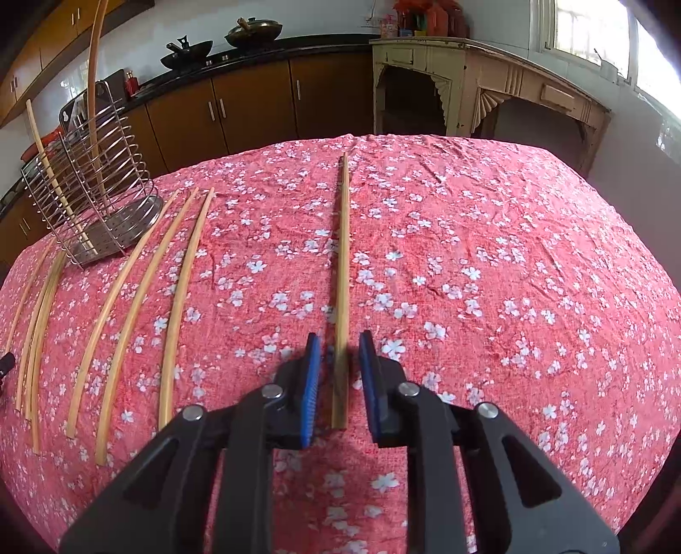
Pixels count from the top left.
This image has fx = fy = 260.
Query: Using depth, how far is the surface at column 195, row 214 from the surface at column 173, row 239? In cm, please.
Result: 3.5 cm
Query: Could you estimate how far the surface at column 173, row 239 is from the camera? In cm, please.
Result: 19.2 cm
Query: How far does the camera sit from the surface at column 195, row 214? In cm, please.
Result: 21.4 cm
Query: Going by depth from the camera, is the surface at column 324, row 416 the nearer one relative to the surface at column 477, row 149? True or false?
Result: true
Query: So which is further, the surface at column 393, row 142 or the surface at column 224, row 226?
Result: the surface at column 393, row 142
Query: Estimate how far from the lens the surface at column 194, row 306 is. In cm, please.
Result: 14.7 cm
